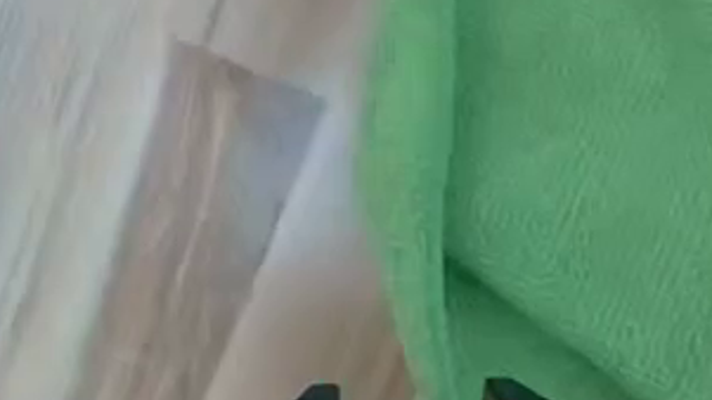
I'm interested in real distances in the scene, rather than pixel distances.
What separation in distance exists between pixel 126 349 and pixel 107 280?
17 millimetres

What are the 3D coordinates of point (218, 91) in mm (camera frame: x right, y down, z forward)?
(-32, -25, 180)

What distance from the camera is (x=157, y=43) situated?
7.22 inches

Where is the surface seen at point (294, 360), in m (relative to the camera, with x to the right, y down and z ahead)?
(-0.014, 0.037, 0.174)

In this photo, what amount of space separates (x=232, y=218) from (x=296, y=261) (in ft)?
0.06

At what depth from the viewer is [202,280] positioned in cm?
17.9

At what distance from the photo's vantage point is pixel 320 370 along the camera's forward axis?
173 mm

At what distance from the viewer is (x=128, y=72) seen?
184 millimetres

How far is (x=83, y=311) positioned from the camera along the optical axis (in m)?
0.18

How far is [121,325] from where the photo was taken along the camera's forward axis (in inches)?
7.10

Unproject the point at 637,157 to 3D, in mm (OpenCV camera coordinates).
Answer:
(49, -7, 137)

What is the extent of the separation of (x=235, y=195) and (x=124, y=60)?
0.04m

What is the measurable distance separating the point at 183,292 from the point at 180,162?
3.1 cm

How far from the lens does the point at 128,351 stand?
0.590ft

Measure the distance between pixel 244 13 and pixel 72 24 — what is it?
4.3 centimetres

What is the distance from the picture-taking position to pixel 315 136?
0.580 ft

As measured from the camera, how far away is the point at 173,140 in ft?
0.59

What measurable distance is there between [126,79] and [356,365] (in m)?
0.09
